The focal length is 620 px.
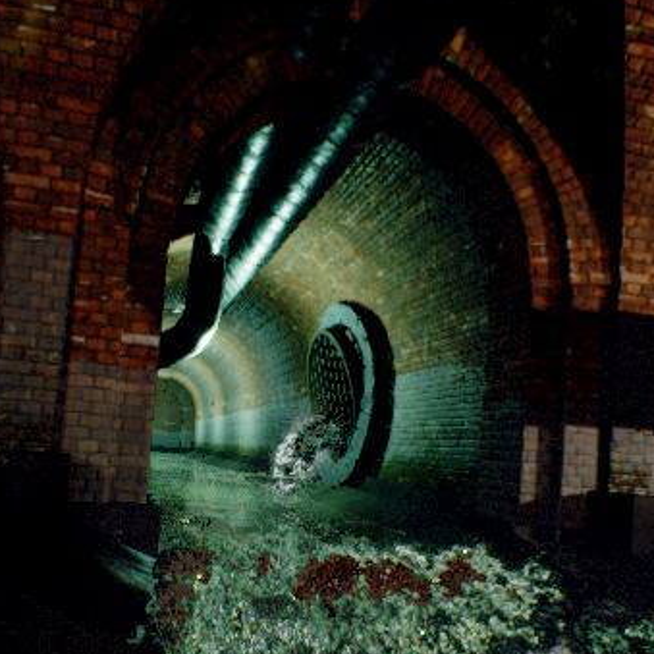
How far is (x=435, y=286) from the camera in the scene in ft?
28.6

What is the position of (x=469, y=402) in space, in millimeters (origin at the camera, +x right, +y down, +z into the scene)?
(1735, 974, 7753)

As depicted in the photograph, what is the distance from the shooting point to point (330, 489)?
11.1 metres

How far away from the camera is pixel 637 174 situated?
5.74 metres

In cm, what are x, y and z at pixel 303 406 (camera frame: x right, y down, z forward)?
(-58, 195, 1468)

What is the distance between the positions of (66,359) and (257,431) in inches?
606

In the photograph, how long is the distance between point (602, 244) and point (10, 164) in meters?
4.87

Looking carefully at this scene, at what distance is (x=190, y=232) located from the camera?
10786 millimetres

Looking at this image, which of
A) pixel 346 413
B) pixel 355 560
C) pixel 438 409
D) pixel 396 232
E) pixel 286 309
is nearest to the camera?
pixel 355 560

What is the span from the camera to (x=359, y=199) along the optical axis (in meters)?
9.06

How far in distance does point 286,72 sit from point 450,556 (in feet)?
14.9

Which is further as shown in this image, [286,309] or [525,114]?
[286,309]

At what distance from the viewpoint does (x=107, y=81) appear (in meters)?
4.47

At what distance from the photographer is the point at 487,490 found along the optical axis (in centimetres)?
588

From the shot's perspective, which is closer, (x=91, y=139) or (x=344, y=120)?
(x=91, y=139)

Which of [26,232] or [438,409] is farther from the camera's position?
[438,409]

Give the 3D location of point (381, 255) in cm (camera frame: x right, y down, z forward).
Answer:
(78, -100, 972)

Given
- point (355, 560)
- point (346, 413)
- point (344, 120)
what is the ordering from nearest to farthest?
point (344, 120), point (355, 560), point (346, 413)

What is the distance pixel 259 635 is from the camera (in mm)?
2876

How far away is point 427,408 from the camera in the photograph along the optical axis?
877 cm

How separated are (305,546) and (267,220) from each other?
4.10m

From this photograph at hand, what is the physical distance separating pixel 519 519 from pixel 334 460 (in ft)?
20.6

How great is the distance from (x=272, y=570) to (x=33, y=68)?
426 cm
